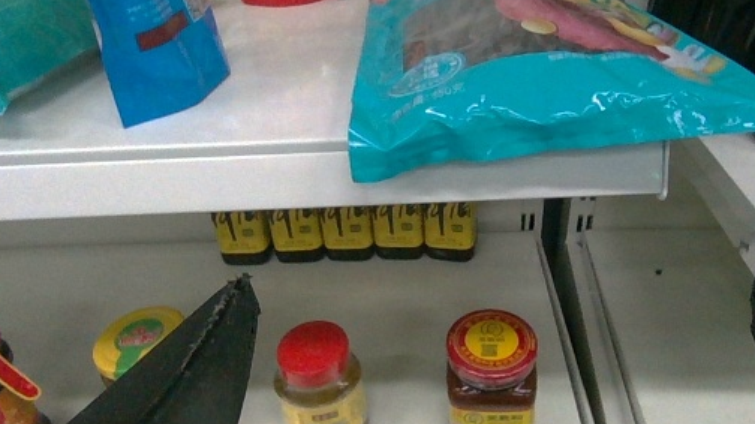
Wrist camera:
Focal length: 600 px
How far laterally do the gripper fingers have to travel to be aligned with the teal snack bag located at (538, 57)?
40 mm right.

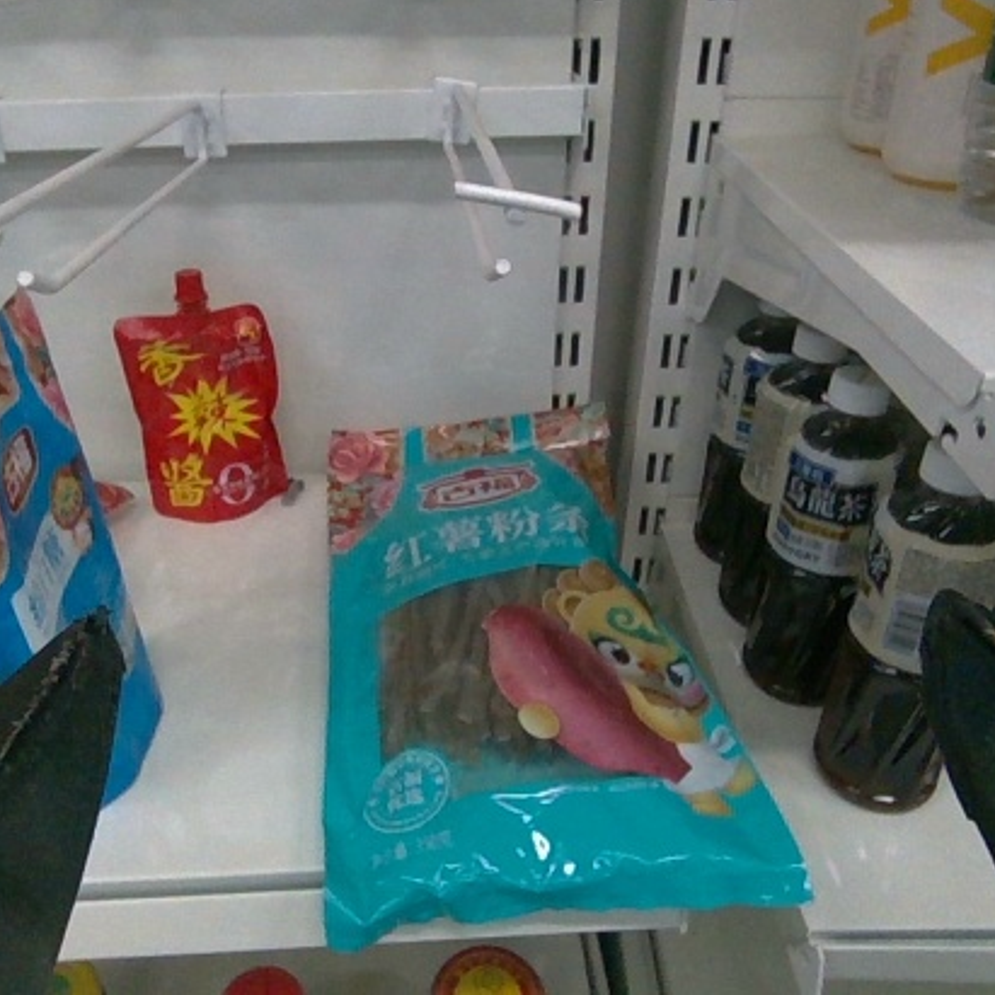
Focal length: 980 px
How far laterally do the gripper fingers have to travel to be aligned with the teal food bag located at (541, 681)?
49 mm right.

